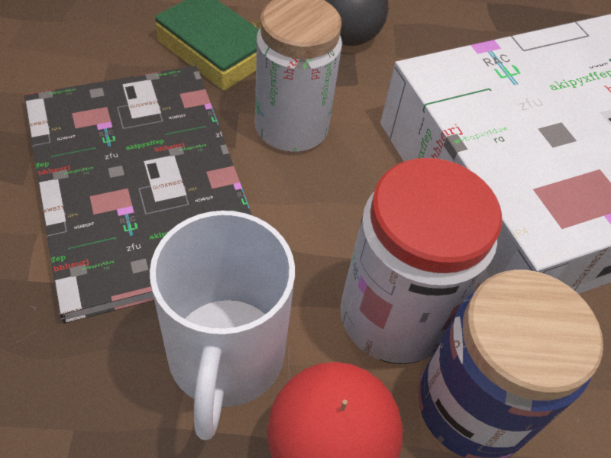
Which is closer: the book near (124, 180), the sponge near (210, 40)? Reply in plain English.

Should be the book.

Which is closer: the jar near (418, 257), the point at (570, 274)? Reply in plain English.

Should be the jar near (418, 257).

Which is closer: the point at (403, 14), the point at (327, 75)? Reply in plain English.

Should be the point at (327, 75).

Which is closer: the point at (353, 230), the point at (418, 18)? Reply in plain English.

Should be the point at (353, 230).

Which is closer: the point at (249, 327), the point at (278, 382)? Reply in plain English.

Should be the point at (249, 327).

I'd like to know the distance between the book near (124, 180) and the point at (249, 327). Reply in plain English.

About 0.21 m apart.

